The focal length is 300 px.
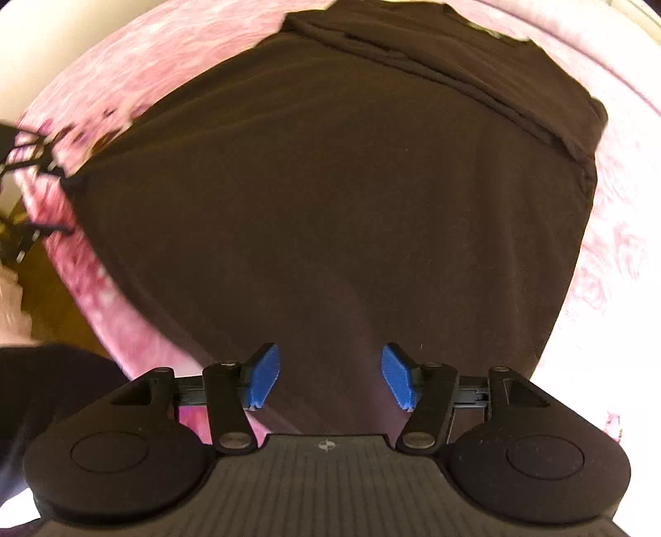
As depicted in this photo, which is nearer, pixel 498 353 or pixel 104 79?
pixel 498 353

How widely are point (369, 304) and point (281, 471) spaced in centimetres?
15.9

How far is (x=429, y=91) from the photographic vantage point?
0.913 feet

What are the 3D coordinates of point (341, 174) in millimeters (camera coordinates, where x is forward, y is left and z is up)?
(237, -12, 84)

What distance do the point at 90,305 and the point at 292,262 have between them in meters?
0.163

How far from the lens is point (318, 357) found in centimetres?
19.0

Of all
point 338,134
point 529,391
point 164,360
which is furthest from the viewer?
point 338,134

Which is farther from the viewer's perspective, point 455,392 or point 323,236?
point 323,236

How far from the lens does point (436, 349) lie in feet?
0.627

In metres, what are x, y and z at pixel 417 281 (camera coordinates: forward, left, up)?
(0.208, -0.062, -0.001)

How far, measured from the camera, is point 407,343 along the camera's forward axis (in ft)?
0.633

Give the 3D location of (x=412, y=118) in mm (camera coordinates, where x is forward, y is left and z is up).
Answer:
(261, -83, 156)

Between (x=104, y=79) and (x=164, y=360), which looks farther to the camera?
(x=104, y=79)

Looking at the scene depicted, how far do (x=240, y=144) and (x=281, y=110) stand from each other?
56 mm

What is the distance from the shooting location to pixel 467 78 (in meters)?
0.276

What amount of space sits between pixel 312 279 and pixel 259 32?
40.8 centimetres

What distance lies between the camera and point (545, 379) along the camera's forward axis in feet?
0.581

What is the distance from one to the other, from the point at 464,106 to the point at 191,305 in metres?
0.324

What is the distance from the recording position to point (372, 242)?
21.7 cm

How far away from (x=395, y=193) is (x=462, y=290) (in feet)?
0.293

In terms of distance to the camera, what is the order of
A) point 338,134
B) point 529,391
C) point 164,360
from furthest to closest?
point 338,134, point 164,360, point 529,391

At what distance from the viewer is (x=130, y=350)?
0.598ft

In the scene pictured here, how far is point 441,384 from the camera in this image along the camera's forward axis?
81 millimetres
